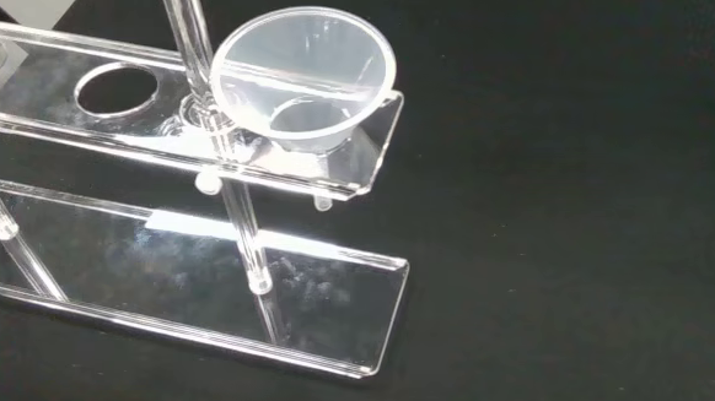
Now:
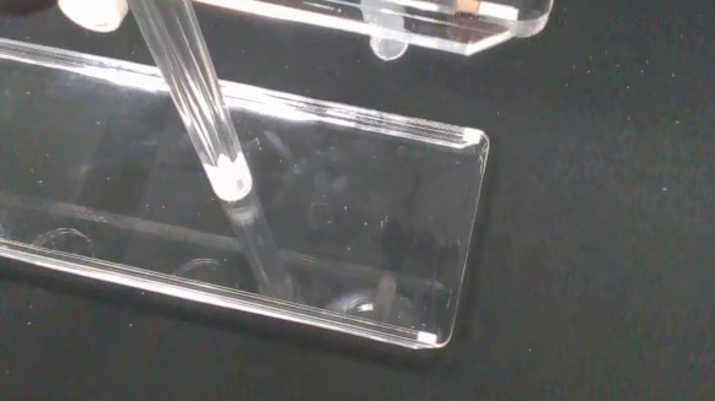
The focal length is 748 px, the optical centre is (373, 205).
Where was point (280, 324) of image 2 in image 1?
[283, 361]
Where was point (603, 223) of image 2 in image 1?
[471, 310]
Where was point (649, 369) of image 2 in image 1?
[489, 389]
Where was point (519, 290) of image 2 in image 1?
[419, 345]
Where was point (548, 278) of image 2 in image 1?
[437, 340]
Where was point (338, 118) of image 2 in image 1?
[324, 251]
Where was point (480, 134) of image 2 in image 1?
[405, 261]
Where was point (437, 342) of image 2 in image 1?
[370, 371]
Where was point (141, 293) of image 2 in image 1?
[206, 344]
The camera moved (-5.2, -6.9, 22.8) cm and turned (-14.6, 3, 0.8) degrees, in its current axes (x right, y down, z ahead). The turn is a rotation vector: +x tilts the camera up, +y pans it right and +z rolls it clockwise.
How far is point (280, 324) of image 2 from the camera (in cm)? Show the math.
Same point in image 1: (283, 361)
Lens distortion: small
With the camera's turn undone = (283, 361) rotated by (14.6, -3, -0.8) degrees = (246, 170)
Shift in y = 170 - 324 = -154 px
Pixels from centre = 170 - 205 = -35 px
Depth = (focal length * move down - pixels from centre * move ahead) / shift = (748 * (-6.9) - (-35) * 22.8) / (-154) = (-5161.2 - (-798)) / (-154) = -4363.2 / (-154) = 28.3 cm
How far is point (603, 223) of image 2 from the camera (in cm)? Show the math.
Same point in image 1: (471, 310)
Lens distortion: small
With the camera's turn undone = (471, 310) rotated by (14.6, -3, -0.8) degrees = (431, 117)
Shift in x = 431 - 603 = -172 px
Pixels from centre = 431 - 373 = 58 px
Depth = (focal length * move right - pixels from centre * move ahead) / shift = (748 * (-5.2) - 58 * 22.8) / (-172) = (-3889.6 - 1322.4) / (-172) = -5212 / (-172) = 30.3 cm
